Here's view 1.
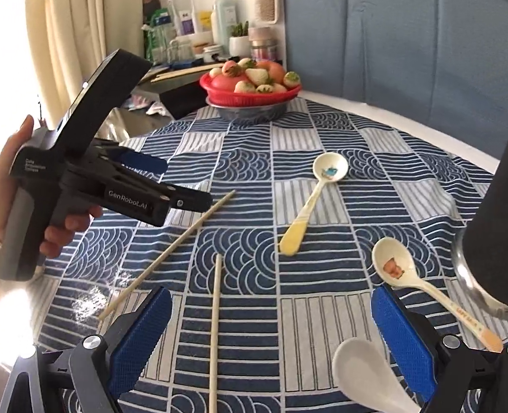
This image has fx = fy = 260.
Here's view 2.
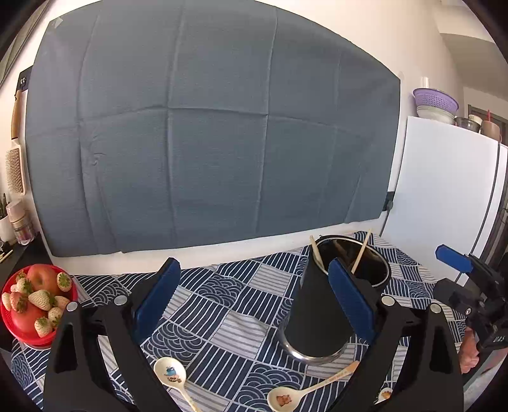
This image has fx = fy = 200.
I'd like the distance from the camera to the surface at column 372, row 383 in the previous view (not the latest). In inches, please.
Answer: 4.6in
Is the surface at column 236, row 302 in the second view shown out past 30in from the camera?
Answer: No
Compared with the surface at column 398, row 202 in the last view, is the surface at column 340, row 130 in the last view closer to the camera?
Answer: Yes
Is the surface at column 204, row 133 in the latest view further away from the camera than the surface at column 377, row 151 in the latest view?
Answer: No
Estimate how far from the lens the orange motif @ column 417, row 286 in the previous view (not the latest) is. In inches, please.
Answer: 6.7in
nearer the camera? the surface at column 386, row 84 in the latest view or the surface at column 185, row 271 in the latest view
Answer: The surface at column 185, row 271 in the latest view
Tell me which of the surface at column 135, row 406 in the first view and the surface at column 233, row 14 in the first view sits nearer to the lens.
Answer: The surface at column 135, row 406 in the first view
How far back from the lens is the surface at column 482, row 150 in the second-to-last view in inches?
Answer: 13.2in
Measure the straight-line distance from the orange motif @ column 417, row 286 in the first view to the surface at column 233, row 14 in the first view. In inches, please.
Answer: 30.8in
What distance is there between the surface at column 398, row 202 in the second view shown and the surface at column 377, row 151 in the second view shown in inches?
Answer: 11.8in
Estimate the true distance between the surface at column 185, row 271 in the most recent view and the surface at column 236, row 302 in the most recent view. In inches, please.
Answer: 4.9in
